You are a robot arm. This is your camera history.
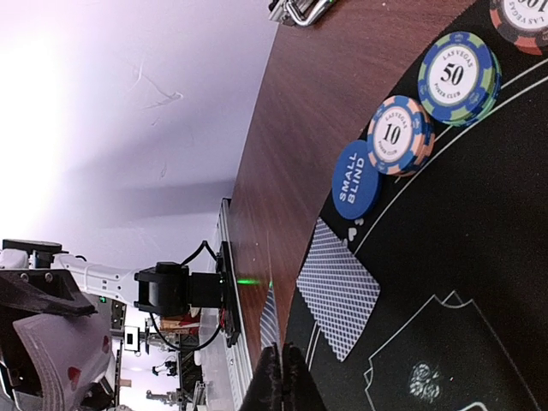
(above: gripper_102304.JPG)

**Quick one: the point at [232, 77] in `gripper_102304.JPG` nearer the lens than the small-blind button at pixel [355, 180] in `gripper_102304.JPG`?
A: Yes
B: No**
B

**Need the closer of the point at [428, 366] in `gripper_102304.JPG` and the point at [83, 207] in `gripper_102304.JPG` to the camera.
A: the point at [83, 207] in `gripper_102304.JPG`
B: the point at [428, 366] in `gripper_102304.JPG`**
B

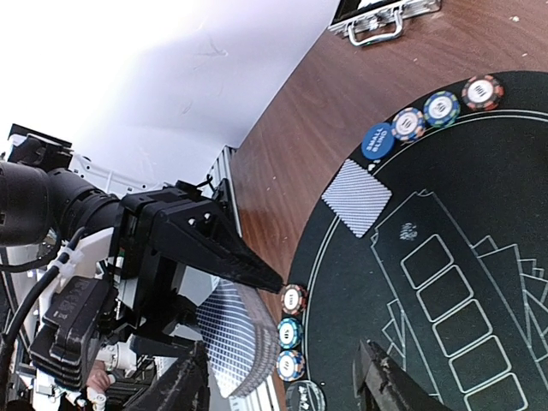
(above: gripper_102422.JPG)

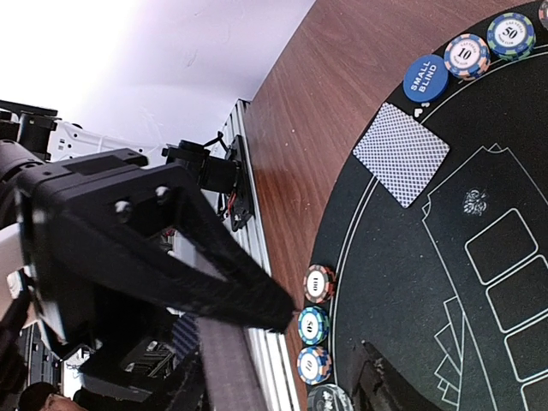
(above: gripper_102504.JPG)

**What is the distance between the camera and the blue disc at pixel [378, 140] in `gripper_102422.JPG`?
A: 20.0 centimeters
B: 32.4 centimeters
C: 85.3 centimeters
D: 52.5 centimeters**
B

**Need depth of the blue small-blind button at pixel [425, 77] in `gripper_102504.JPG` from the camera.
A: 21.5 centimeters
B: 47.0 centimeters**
A

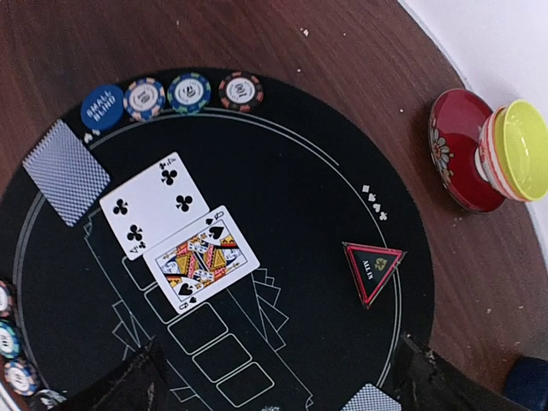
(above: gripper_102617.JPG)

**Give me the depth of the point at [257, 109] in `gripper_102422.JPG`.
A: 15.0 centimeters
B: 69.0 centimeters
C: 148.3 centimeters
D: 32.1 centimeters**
B

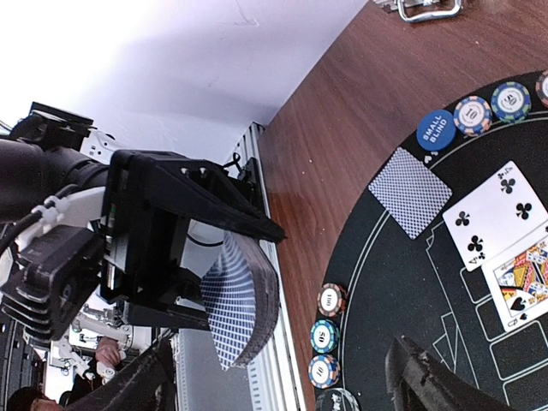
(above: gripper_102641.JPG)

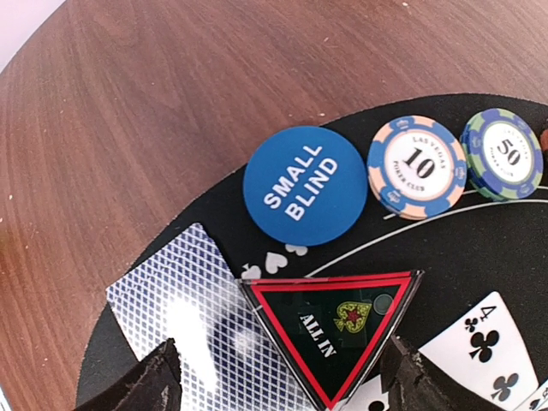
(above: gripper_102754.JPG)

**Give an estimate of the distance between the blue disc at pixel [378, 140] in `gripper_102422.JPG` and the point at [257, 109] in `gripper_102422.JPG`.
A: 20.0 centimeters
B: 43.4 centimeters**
B

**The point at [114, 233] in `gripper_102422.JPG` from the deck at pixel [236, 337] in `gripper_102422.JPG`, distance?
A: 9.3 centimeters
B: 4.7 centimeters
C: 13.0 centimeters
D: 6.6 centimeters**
A

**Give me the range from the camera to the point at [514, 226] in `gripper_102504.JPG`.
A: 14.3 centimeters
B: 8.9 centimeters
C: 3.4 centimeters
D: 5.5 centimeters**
A

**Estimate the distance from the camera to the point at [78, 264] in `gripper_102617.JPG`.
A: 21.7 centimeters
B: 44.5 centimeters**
A

